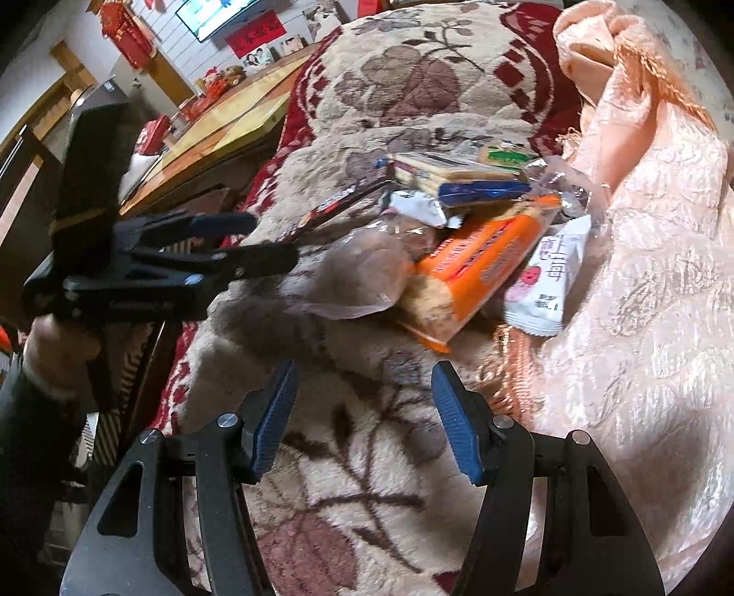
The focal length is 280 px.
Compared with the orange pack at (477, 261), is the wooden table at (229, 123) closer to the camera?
Nope
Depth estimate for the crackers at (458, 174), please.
Approximately 14.8 cm
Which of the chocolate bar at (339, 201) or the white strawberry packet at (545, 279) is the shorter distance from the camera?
The white strawberry packet
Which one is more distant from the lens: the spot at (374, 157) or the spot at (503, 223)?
The spot at (374, 157)
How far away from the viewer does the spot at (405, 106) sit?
Approximately 30.1 cm
